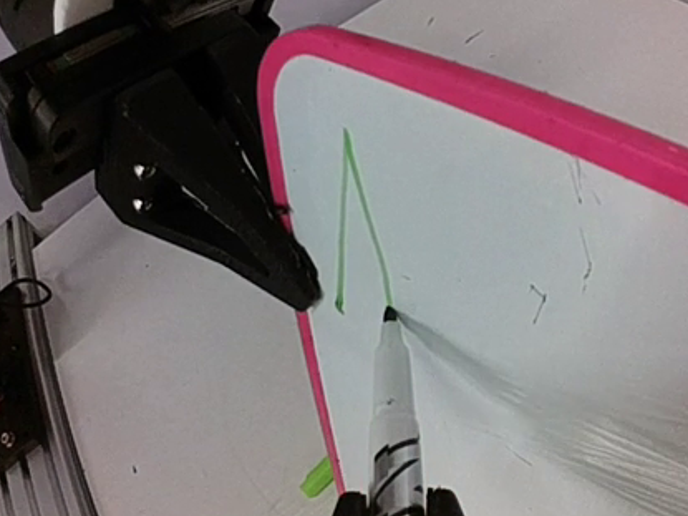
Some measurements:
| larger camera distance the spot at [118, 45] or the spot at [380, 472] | the spot at [118, 45] |
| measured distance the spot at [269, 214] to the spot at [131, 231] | 0.434 m |
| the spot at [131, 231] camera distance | 0.547 m |
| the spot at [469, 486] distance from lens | 0.156 m |
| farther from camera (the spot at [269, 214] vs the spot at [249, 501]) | the spot at [249, 501] |
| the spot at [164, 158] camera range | 0.149 m |
